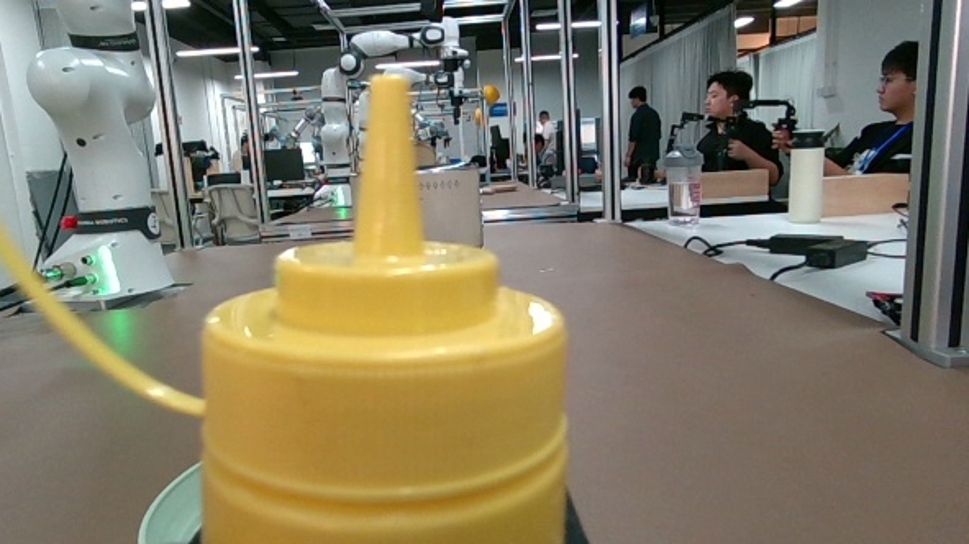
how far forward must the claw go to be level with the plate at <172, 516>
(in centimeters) about 15.3 cm
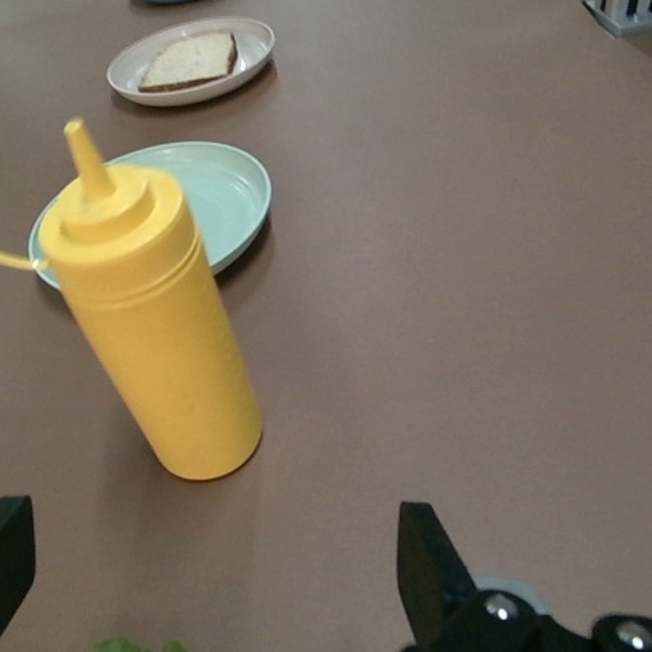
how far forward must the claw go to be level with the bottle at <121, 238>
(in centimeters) about 7.6 cm
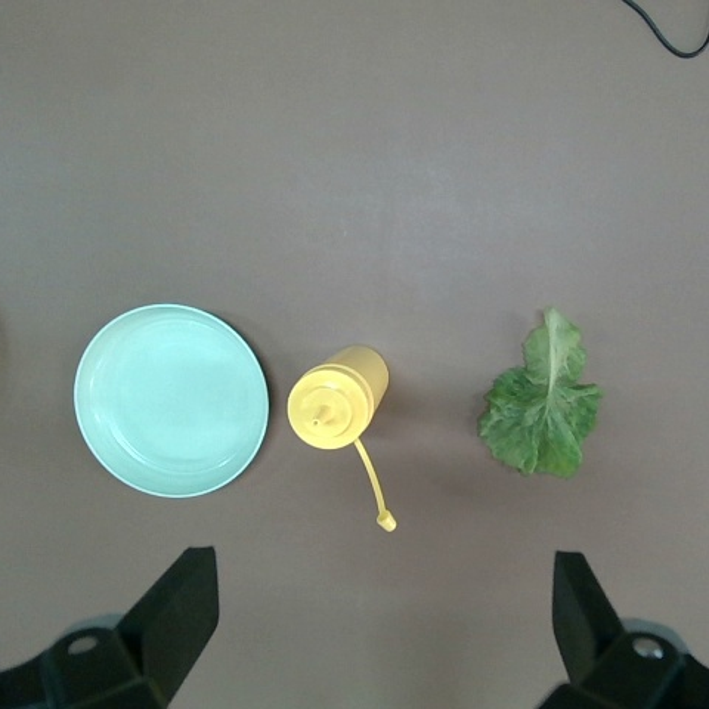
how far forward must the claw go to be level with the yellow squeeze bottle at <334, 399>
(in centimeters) about 25.6 cm
